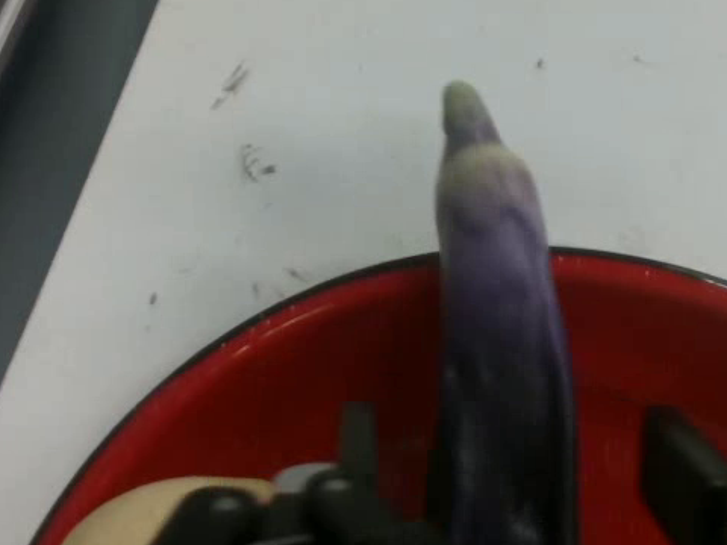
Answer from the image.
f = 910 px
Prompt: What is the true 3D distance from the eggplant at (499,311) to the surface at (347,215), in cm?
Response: 10.0 centimetres or so.

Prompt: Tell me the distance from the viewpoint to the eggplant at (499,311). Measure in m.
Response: It's about 0.197 metres away.

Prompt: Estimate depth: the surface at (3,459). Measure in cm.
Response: Roughly 27.2 centimetres from the viewpoint.

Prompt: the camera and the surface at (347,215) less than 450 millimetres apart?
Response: yep

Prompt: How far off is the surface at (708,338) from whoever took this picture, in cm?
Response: Somewhere near 22.0 centimetres.

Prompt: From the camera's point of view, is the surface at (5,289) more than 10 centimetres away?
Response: yep

